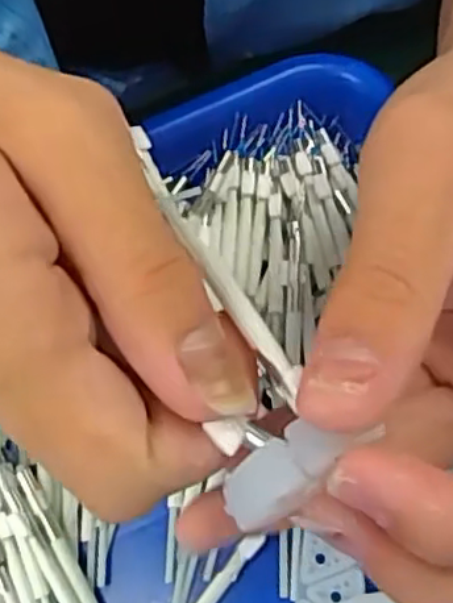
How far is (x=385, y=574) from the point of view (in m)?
0.143

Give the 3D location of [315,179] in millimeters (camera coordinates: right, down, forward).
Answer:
(30, -41, 270)

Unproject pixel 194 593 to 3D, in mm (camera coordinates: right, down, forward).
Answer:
(-10, 89, 244)

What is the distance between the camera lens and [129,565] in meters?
0.248

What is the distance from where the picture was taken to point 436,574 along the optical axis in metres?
0.139

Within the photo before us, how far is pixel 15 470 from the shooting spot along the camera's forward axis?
24.7cm

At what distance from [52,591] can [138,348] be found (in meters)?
0.128

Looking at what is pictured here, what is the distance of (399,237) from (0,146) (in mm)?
76

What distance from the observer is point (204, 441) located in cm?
15.1

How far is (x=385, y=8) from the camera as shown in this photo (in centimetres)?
27.7

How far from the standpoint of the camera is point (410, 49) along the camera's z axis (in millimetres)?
280

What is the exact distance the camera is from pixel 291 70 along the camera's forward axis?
281 mm

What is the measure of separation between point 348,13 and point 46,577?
210 millimetres

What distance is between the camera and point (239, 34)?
0.284 m

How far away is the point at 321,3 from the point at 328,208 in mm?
69

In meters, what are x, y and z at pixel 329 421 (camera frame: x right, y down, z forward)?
(0.017, 0.020, 0.134)
